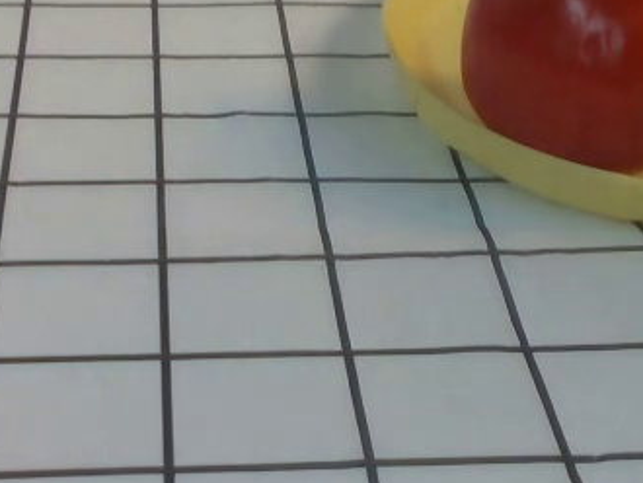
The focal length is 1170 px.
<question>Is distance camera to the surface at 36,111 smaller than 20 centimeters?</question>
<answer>No</answer>
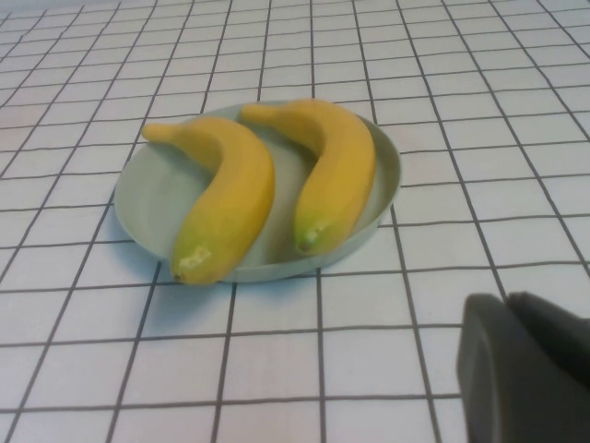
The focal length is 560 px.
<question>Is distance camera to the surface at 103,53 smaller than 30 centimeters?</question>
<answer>No</answer>
